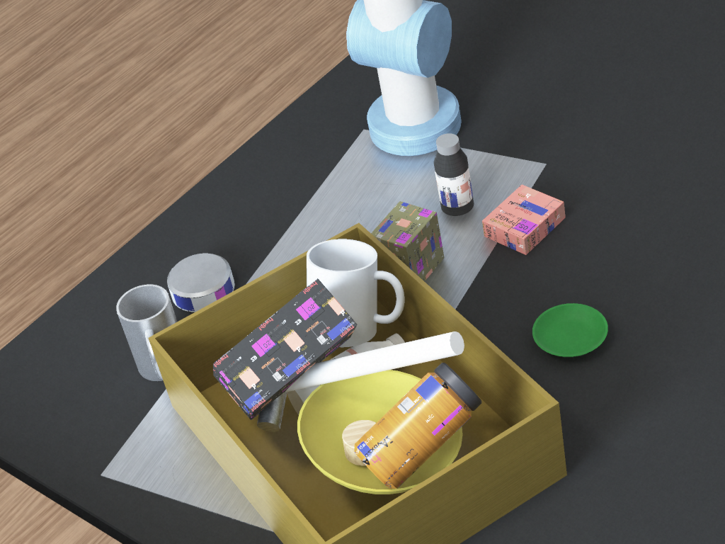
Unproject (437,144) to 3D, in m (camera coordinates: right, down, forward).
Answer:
(0.098, -0.167, 2.045)

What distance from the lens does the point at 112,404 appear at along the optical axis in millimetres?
1947

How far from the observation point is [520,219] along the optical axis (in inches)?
80.10

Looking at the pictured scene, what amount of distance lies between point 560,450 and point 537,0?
970 millimetres

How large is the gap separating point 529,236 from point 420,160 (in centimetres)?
25.9

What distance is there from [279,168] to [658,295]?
0.603 meters

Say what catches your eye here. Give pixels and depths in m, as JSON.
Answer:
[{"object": "box", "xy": [412, 237], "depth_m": 1.963}]

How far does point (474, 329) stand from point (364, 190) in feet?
1.510

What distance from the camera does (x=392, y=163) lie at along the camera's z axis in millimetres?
2211

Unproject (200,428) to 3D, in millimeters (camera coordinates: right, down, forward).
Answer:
(-191, 185, 1840)

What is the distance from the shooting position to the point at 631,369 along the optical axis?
185.1 centimetres

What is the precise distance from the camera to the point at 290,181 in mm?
2219

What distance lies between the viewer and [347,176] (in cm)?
220.6

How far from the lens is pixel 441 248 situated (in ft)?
6.666

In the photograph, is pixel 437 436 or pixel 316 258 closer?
pixel 437 436

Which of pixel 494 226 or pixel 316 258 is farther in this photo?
pixel 494 226

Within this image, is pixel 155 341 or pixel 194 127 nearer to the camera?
pixel 155 341
